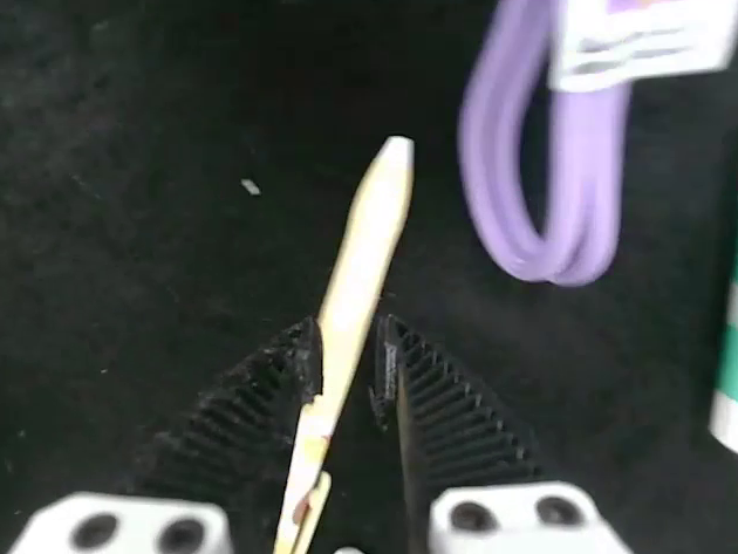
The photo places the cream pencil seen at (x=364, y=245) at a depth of 12.8 centimetres.
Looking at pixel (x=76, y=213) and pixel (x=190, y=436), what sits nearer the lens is pixel (x=190, y=436).
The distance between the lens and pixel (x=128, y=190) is 12.9 centimetres.
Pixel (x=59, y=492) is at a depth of 14.6 centimetres.
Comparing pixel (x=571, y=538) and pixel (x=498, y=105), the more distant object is pixel (x=498, y=105).
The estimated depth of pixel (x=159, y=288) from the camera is 13.4 centimetres.
